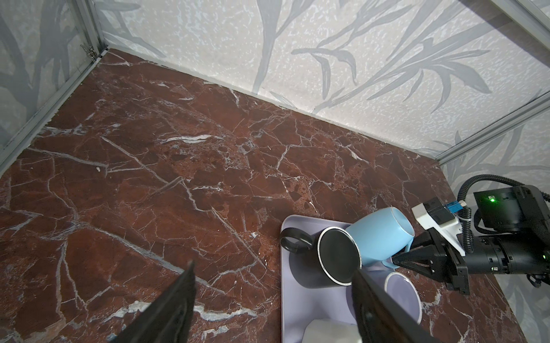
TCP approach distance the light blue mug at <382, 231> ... 21 cm.
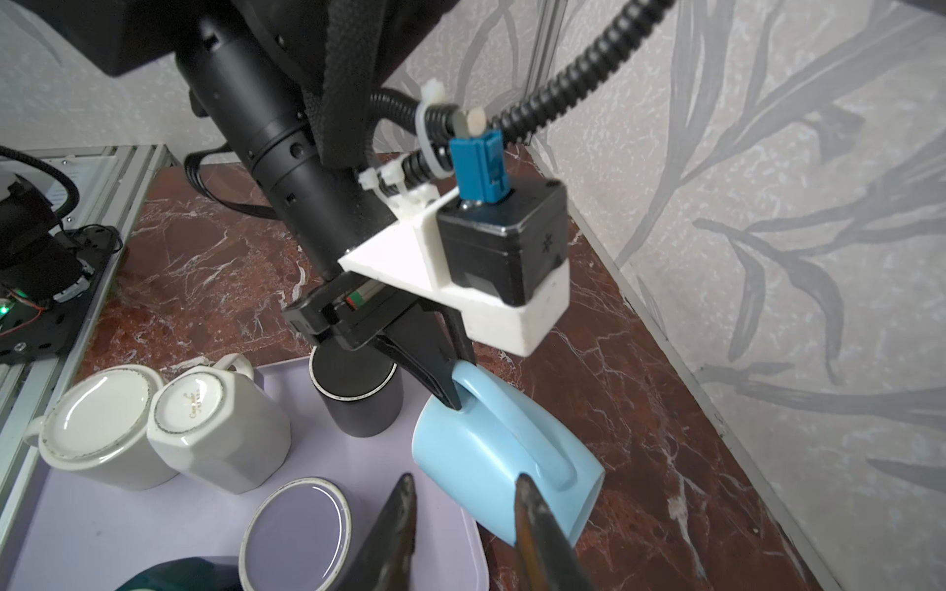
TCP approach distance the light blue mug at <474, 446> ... 8 cm.
